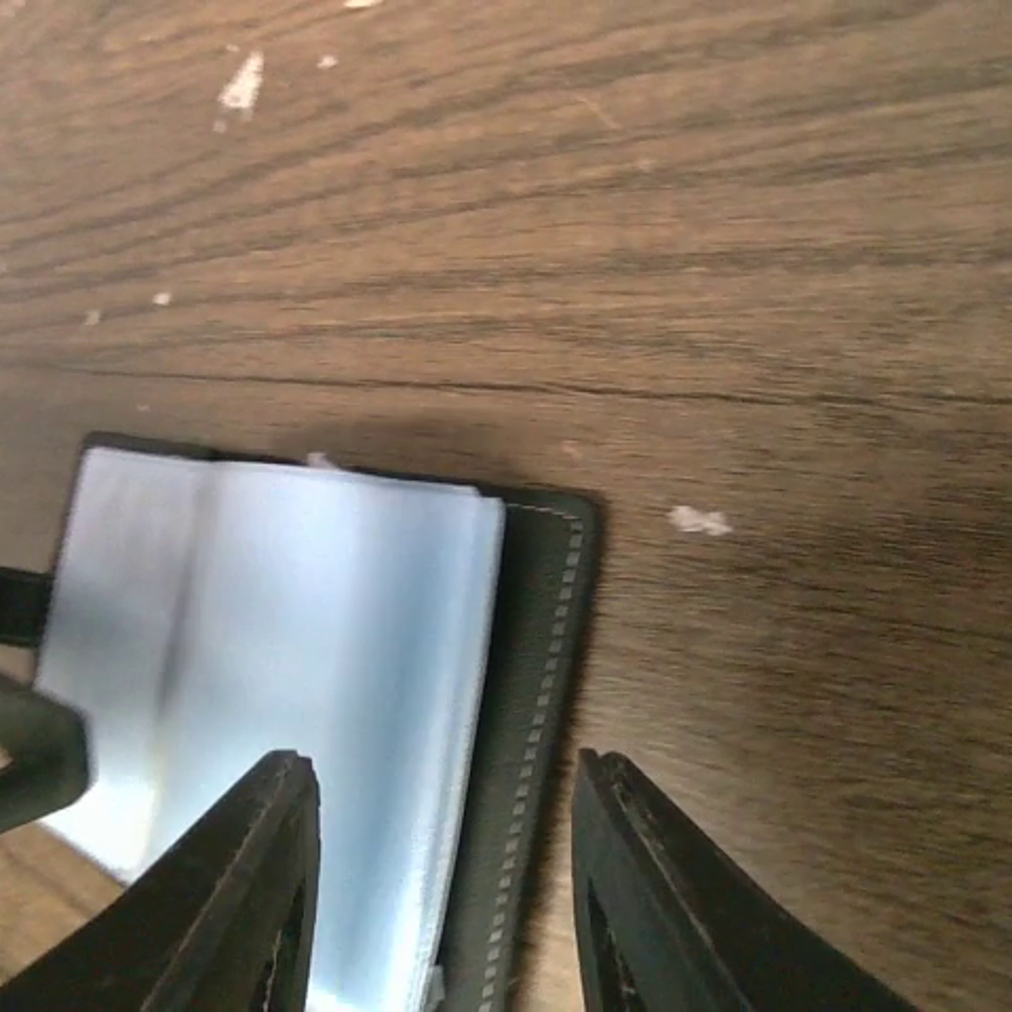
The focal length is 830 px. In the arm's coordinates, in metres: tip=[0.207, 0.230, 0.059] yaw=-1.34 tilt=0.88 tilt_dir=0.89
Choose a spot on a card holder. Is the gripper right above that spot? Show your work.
Card holder: at (551, 532)
Where the gripper would land: (615, 771)
Offset right in the image ≈ -0.007 m
Offset up in the image ≈ 0.039 m
Image right, in the arm's axes = (cos(yaw), sin(yaw)) = (cos(-1.34), sin(-1.34)) = (0.229, -0.973)
Image up, in the arm's axes = (-sin(yaw), cos(yaw)) = (0.973, 0.229)
Move = offset right × image right + offset up × image up = -0.007 × (0.229, -0.973) + 0.039 × (0.973, 0.229) = (0.036, 0.016) m
Goal = tip + move = (0.207, 0.230) + (0.036, 0.016) = (0.243, 0.246) m
Length of the move = √(0.036² + 0.016²) = 0.039 m
Lined up (within 0.02 m)? 0.039 ≥ 0.02, so no
